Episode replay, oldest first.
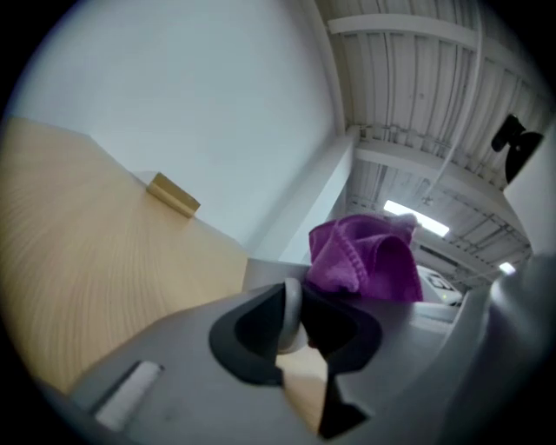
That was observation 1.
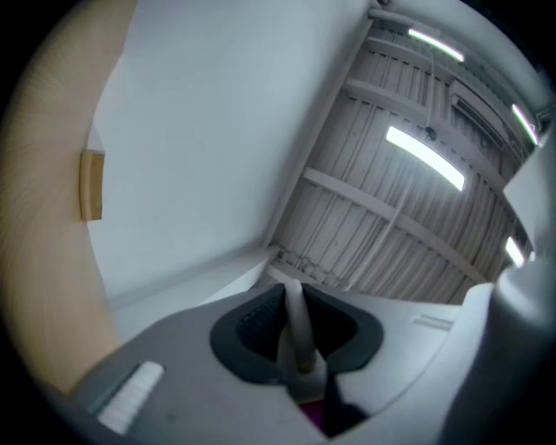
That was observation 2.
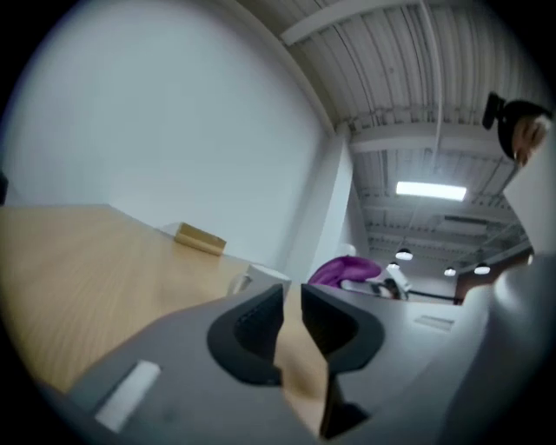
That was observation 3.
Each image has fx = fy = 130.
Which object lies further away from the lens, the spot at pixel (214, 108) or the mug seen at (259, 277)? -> spot at pixel (214, 108)
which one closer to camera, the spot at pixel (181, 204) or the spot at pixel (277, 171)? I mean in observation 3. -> spot at pixel (181, 204)
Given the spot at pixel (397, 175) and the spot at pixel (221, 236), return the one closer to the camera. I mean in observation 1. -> spot at pixel (221, 236)
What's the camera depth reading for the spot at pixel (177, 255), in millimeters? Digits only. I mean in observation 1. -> 235
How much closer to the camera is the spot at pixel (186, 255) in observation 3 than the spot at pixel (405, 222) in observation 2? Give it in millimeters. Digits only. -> 948
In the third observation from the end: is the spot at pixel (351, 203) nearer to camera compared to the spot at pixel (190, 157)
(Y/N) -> N
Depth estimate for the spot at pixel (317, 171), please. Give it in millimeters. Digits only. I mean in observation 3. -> 1436
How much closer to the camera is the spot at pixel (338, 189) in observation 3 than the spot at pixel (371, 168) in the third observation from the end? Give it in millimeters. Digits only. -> 672
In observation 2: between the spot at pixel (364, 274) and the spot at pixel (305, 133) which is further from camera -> spot at pixel (364, 274)
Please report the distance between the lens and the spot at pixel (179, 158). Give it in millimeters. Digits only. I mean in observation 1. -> 482
